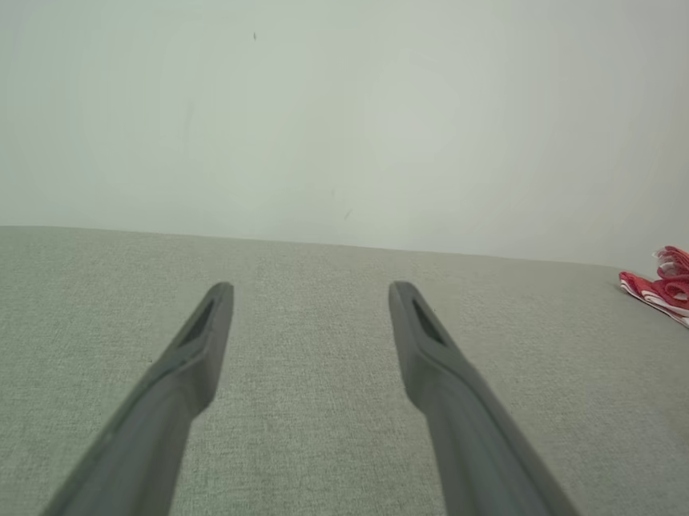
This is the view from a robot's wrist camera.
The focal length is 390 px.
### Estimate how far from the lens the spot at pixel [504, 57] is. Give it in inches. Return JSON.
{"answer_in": 23.9}

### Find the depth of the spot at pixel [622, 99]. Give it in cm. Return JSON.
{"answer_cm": 69.2}

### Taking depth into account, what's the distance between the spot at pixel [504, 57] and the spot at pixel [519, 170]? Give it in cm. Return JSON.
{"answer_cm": 18.8}

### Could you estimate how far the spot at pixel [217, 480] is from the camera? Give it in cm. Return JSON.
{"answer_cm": 18.5}

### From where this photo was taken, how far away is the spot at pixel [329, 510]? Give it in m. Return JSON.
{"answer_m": 0.188}

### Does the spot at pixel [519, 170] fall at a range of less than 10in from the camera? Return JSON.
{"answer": false}

